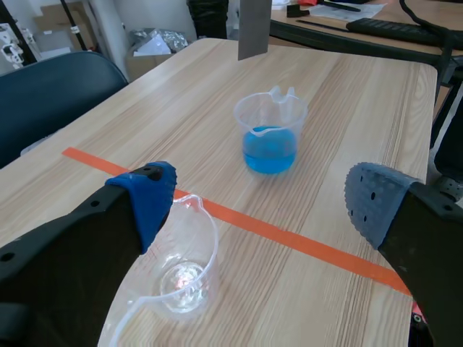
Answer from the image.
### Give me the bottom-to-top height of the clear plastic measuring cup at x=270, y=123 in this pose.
roughly 88 millimeters

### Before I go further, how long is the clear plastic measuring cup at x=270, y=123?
roughly 112 millimeters

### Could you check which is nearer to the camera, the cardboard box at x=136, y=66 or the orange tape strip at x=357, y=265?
the orange tape strip

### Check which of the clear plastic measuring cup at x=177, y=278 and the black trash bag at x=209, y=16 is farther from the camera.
the black trash bag

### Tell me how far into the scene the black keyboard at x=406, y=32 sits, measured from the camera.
roughly 636 millimeters

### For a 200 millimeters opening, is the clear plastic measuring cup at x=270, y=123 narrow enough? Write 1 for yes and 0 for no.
1

